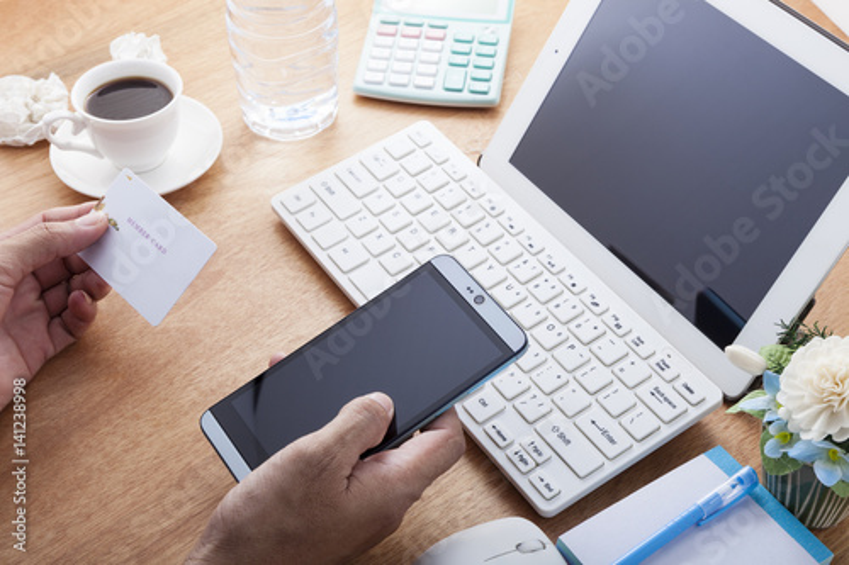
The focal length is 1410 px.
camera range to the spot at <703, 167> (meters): 0.75
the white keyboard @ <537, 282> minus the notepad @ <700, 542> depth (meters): 0.10
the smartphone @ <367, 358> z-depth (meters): 0.71
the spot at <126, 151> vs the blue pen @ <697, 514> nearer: blue pen @ <697, 514>
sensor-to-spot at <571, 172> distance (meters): 0.80
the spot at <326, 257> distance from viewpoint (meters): 0.80
